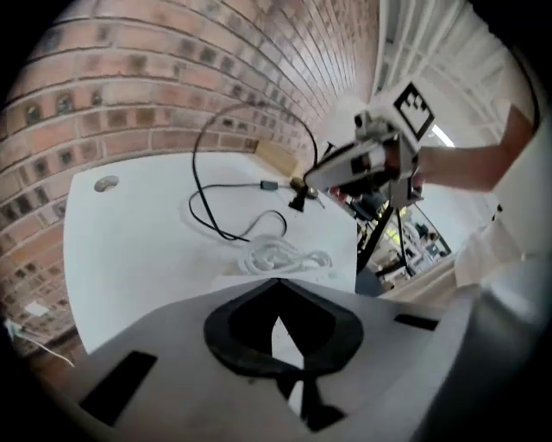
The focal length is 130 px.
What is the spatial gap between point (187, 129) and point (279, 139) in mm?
534

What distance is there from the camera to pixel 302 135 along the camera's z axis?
871 mm

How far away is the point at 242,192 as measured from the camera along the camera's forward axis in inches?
12.87

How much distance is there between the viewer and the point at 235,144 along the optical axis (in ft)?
1.618

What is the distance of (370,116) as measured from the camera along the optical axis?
0.127 meters

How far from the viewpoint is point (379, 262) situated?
7.531ft

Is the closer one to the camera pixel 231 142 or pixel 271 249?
pixel 271 249

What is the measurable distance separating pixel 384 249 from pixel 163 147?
11.005ft

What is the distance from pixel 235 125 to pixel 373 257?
3213mm

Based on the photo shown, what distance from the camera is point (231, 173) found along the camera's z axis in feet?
1.232

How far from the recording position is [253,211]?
29.2 cm

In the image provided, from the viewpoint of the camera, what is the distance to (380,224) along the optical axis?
50.5 centimetres

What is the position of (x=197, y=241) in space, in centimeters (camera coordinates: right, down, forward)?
(-12.1, 3.8, 18.2)

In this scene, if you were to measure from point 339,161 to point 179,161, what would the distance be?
391mm

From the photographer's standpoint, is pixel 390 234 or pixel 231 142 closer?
pixel 231 142

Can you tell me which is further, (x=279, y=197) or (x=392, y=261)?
(x=392, y=261)

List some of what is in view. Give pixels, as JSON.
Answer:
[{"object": "coiled white cable", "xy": [280, 256]}]

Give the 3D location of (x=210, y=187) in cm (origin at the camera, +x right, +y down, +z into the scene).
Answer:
(-15.4, -6.9, 28.4)
